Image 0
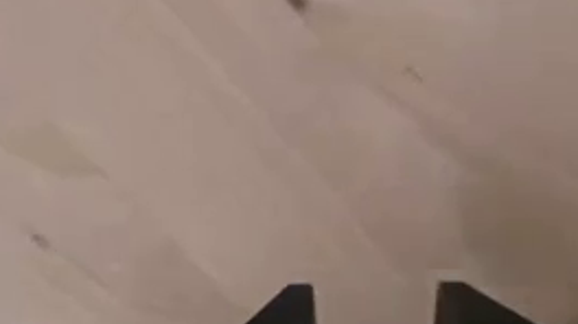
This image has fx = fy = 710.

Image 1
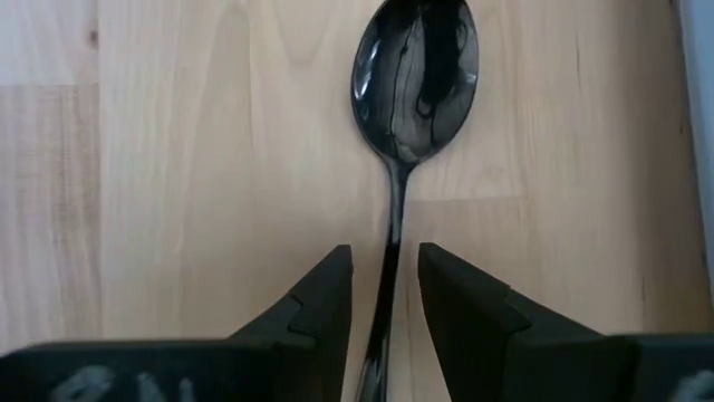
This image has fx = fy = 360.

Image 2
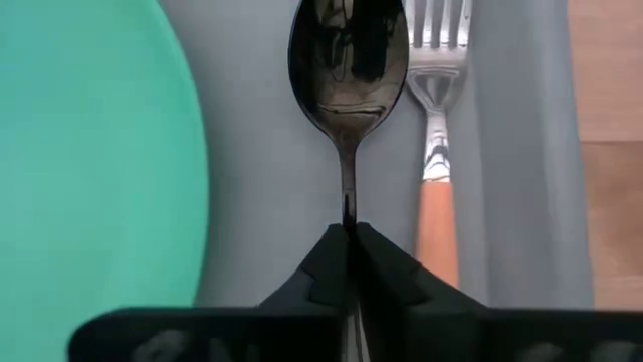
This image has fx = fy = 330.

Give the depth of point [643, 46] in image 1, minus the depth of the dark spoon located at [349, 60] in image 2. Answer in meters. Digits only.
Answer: 0.026
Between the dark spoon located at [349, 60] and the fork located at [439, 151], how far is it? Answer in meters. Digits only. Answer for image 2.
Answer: 0.045
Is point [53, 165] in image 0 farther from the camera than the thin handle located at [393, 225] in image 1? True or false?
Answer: true
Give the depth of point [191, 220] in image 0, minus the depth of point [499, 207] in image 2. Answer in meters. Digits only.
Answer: 0.023
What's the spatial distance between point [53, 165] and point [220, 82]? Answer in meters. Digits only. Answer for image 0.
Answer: 0.040
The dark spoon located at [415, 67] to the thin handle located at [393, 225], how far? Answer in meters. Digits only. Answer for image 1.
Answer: 0.049
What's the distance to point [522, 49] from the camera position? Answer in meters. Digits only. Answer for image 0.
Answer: 0.118
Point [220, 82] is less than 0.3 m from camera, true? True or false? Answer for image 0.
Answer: true
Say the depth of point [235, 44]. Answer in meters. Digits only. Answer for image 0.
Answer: 0.135
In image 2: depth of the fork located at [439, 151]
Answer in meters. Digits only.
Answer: 0.116
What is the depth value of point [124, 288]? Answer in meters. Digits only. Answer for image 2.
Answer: 0.113
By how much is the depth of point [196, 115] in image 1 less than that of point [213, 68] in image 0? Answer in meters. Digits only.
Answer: 0.020
